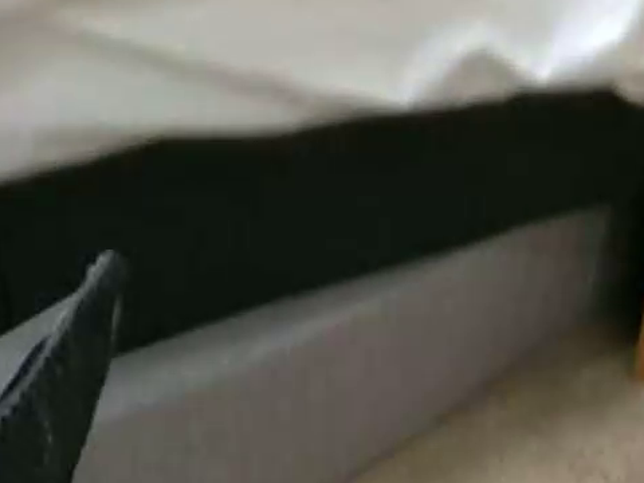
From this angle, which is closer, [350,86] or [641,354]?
[350,86]

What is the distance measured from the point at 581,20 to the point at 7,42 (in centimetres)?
44.6

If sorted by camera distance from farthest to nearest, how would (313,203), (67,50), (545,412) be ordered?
(545,412), (313,203), (67,50)

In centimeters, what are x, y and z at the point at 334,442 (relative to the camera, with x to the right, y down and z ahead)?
(1.3, 14.5, 62.1)

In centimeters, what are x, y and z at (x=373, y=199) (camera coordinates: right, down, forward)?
(4.4, -2.6, 56.0)

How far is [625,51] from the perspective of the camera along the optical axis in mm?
594

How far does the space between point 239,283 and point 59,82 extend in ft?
0.61

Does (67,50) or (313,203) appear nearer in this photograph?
(67,50)

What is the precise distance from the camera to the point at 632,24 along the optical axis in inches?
23.16

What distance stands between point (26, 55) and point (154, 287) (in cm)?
16.3

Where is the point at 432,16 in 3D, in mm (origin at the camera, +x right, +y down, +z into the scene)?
(85, -128, 505)

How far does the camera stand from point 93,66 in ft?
1.30

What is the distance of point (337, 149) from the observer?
522 mm

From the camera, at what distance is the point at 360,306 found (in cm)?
58.2

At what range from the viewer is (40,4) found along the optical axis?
0.37 meters

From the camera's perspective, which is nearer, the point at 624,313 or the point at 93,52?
the point at 93,52

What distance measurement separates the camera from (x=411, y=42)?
1.640 ft

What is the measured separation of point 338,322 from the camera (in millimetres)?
569

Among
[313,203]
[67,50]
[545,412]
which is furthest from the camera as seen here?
[545,412]

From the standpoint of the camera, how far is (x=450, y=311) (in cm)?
66.0

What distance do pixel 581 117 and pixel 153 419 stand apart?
0.46 metres

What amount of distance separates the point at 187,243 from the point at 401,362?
24.7cm

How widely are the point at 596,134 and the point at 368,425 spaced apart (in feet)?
1.08
